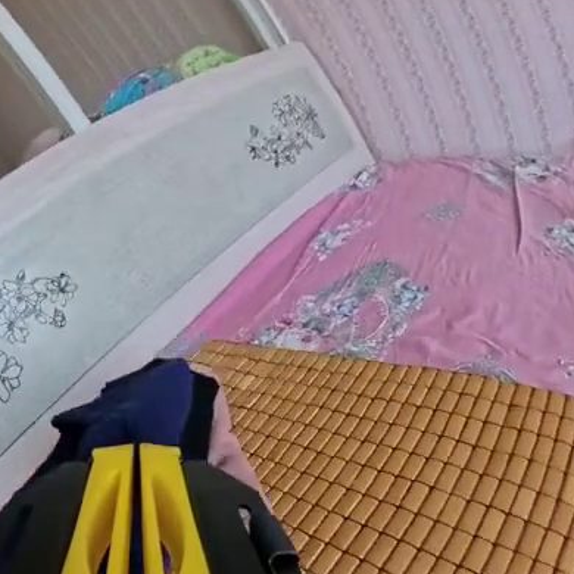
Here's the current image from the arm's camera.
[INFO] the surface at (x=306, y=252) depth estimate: 100.7 centimetres
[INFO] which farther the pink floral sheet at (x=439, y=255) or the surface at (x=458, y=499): the pink floral sheet at (x=439, y=255)
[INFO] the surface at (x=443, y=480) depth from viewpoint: 37.4 centimetres
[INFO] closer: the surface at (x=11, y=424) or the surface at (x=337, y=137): the surface at (x=11, y=424)
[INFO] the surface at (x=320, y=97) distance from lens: 138.5 centimetres
